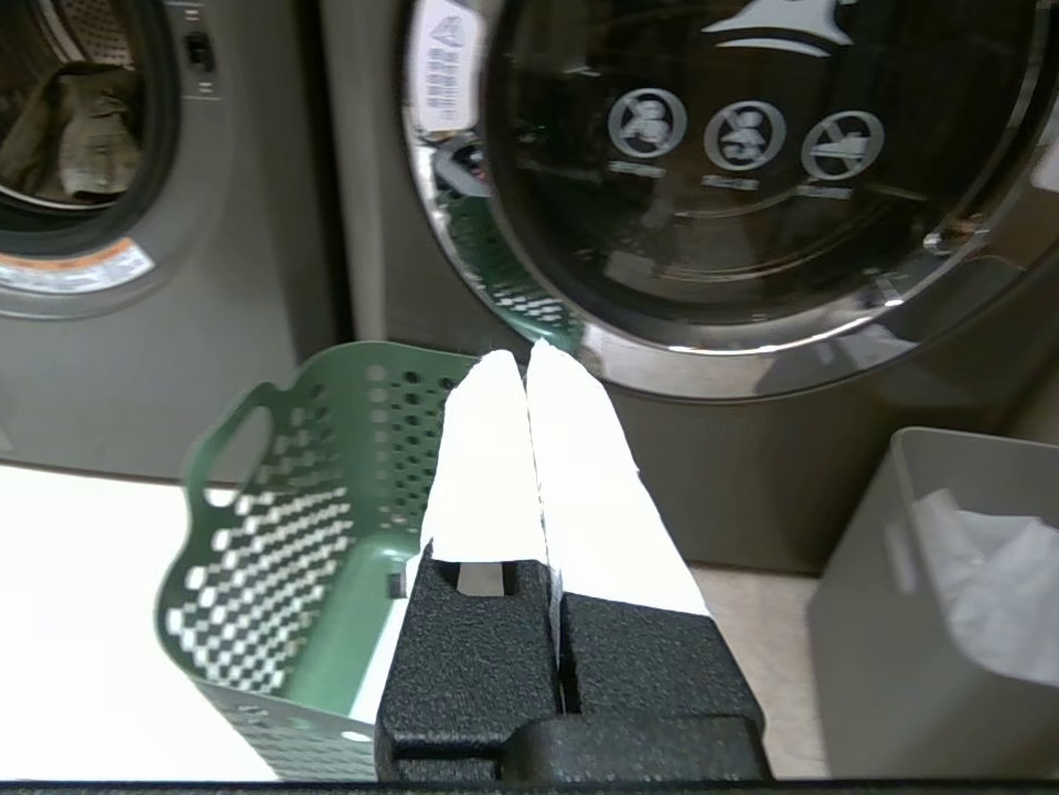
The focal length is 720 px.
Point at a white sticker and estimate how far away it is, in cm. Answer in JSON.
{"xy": [445, 53], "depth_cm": 54.0}
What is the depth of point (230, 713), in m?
0.530
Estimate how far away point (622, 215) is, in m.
0.608
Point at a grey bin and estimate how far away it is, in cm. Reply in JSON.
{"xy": [926, 716], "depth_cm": 57.8}
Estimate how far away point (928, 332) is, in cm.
62.9
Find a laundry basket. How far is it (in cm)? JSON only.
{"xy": [273, 597], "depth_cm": 72.6}
